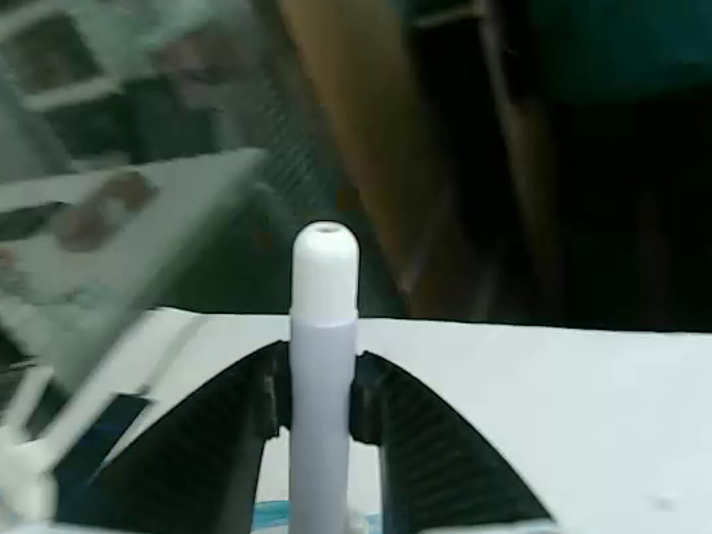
### At what distance from the camera does the white pen at pixel (323, 344) appear?
0.124 m.

### Compared to pixel (496, 369), how much farther from the lens is pixel (22, 193)?
0.278 m.

### Which has the lower depth value, pixel (150, 523) or pixel (129, 392)?
Pixel (150, 523).

### Pixel (561, 408) is how far from the camera?
0.486 m.

### Which is the closer of the two, pixel (132, 43) or pixel (317, 525)?
Pixel (317, 525).

### Say how far the white pen at pixel (323, 344) is from pixel (22, 193).
0.828 m.

### For the log: distance between pixel (496, 369) and pixel (561, 408)?
0.068 m.

